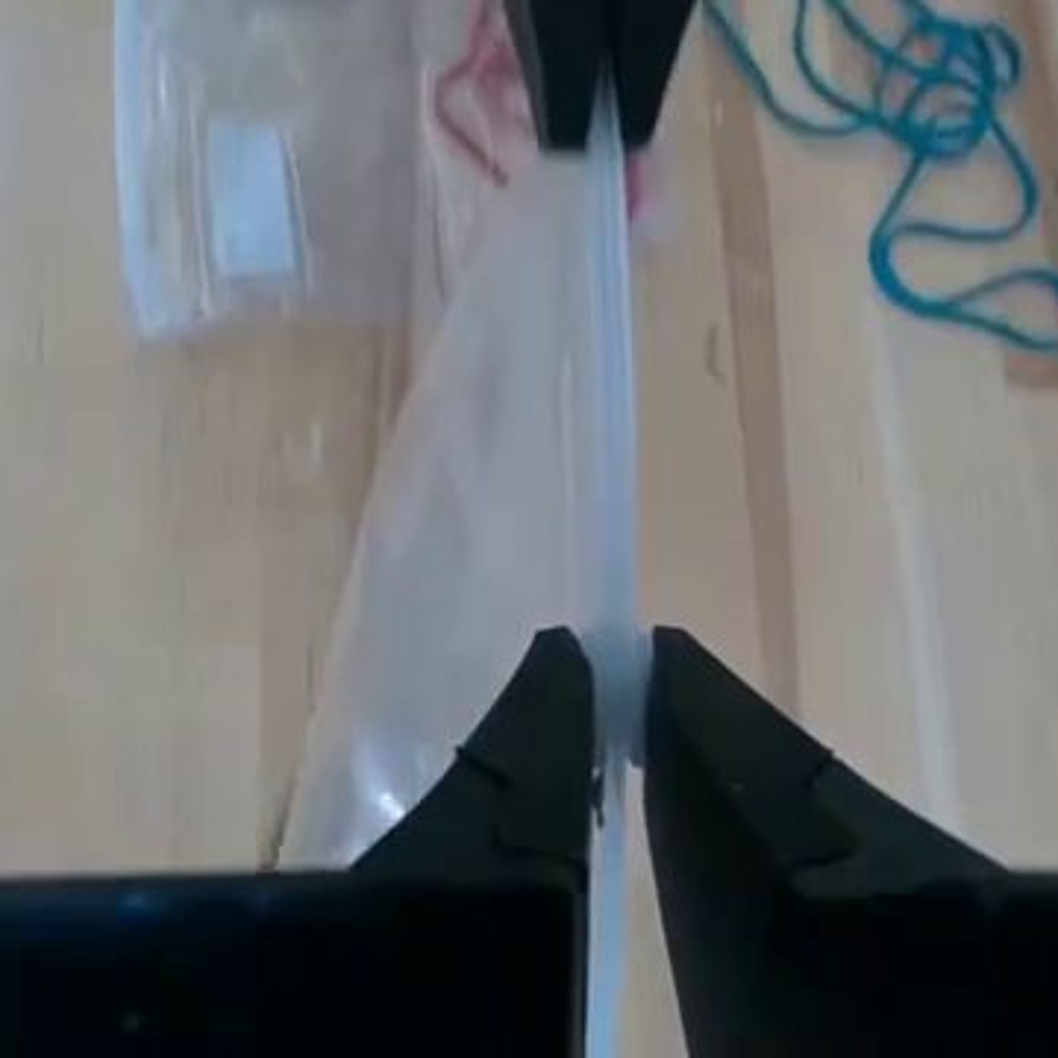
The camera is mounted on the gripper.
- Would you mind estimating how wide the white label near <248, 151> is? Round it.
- 0.02 meters
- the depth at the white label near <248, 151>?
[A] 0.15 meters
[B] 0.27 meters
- B
